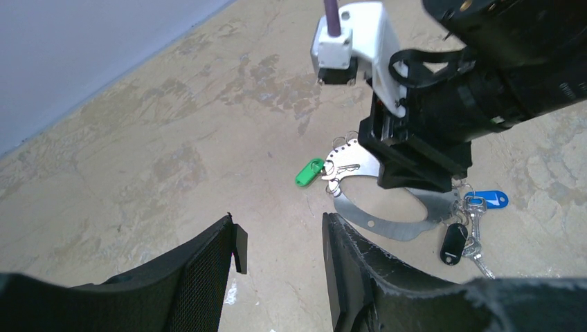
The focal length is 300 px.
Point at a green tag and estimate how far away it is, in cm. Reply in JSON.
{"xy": [312, 169], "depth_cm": 40.6}
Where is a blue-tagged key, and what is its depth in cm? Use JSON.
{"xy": [495, 197], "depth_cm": 35.4}
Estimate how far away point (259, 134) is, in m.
0.451
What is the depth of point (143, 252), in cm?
40.2
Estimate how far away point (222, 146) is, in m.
0.453
